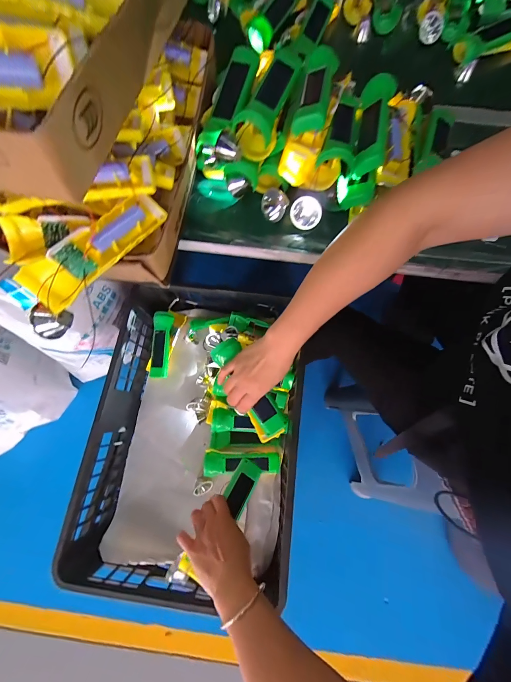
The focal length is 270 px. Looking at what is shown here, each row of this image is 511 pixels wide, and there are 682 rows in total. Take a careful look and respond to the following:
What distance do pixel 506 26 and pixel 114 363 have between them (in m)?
0.94

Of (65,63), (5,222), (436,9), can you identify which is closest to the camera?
(65,63)

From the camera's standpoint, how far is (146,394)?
2.118ft

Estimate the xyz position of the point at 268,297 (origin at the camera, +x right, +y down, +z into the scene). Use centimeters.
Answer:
(3.0, -9.8, 61.4)

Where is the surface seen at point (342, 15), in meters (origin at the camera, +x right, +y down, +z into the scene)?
(0.177, -0.657, 0.544)

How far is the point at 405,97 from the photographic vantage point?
1.331ft

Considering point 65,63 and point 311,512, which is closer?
point 65,63

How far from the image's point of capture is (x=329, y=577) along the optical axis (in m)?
0.90

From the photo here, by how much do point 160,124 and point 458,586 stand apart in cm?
136.8

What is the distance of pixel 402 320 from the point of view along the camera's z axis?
553 millimetres

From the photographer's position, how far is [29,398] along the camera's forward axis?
0.93m

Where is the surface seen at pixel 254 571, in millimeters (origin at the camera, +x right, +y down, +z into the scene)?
(-1, 455, 531)

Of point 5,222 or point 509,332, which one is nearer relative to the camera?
point 509,332

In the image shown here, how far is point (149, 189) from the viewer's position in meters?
0.30

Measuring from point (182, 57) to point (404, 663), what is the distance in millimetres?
1508

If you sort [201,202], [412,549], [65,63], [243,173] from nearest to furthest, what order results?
1. [65,63]
2. [243,173]
3. [201,202]
4. [412,549]

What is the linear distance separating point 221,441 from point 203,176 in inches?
21.20

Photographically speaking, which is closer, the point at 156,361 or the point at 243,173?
the point at 243,173

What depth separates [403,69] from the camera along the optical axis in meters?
0.57

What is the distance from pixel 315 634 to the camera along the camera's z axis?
83.3 cm

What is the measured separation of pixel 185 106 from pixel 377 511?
121.7 cm

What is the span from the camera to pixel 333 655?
0.81m

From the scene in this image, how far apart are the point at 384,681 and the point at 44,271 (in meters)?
1.32
